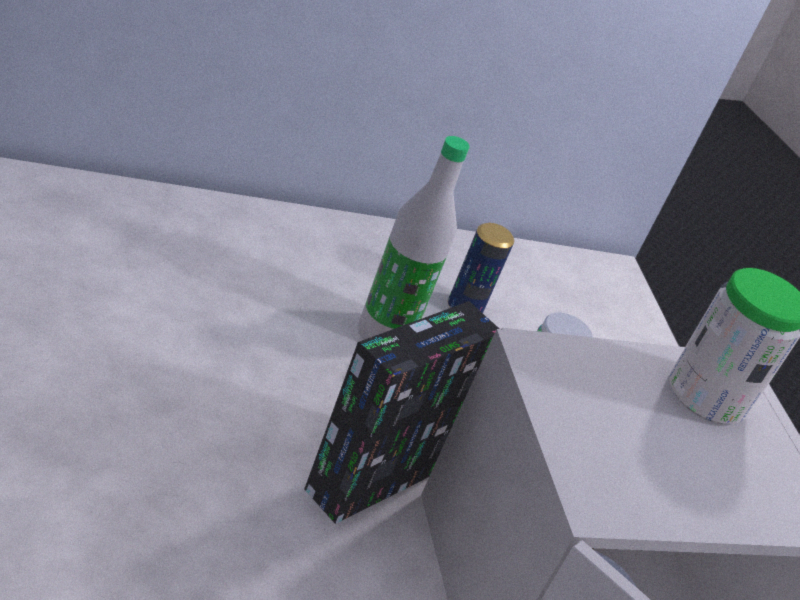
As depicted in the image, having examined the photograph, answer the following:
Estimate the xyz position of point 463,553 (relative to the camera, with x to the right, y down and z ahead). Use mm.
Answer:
(65, 261, 1192)

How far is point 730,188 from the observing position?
417.8 centimetres

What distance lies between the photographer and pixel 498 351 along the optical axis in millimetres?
1163

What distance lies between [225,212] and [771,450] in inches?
32.68

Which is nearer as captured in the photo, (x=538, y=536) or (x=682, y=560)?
(x=538, y=536)

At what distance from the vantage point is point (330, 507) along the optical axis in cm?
125.0

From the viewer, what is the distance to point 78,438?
123.9cm

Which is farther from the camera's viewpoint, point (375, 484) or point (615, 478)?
point (375, 484)

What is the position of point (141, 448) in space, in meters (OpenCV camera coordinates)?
(-0.280, 0.161, 1.254)

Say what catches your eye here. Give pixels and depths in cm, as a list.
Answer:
- jar (738,346): 110.0 cm
- bottle (416,248): 140.4 cm

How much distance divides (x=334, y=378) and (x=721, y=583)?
510 mm

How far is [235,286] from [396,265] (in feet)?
0.754

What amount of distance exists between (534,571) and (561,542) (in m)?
0.057

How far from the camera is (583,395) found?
1.131 m

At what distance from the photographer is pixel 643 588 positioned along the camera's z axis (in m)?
1.294

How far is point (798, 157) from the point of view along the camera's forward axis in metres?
4.572

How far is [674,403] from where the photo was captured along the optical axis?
45.86 inches

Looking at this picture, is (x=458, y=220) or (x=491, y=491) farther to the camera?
(x=458, y=220)
